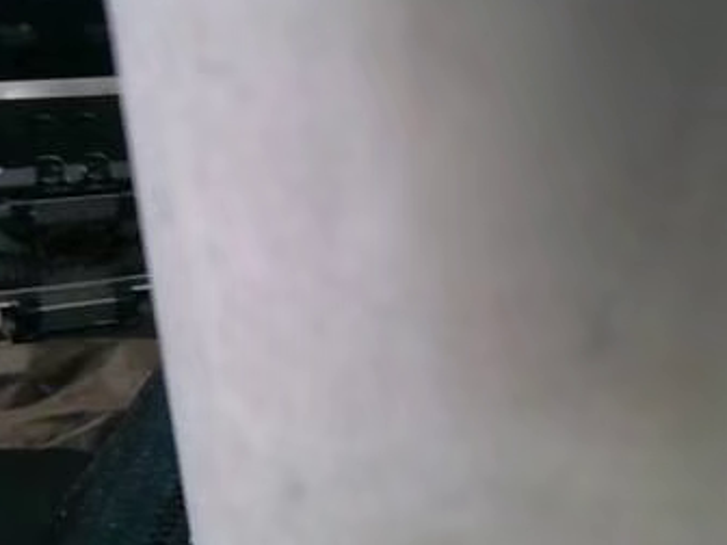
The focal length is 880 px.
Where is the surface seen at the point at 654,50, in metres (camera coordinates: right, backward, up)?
(0.013, -0.039, 0.010)

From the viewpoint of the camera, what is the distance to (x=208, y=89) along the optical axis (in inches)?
1.84

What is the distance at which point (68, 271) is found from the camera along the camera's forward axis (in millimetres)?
180

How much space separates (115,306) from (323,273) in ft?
0.470

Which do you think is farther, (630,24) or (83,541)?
(83,541)

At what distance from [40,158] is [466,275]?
144 mm

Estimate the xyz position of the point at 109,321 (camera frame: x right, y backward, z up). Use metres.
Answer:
(-0.053, -0.182, -0.010)

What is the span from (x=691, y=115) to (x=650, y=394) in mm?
15

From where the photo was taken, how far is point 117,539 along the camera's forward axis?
0.208 ft

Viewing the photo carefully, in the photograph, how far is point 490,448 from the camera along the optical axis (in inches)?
1.93

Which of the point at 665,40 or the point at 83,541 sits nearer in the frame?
the point at 665,40

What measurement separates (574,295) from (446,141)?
0.010 metres

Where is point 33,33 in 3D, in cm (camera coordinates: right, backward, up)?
(-6.2, -16.3, 4.5)

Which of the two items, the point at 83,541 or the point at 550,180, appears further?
the point at 83,541

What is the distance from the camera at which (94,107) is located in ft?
0.565

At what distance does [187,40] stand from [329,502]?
1.09 inches

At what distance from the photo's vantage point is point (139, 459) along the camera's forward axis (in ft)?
0.228

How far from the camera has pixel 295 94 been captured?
0.044 meters

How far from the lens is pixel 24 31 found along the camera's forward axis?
162mm

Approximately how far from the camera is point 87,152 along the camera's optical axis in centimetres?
17.2
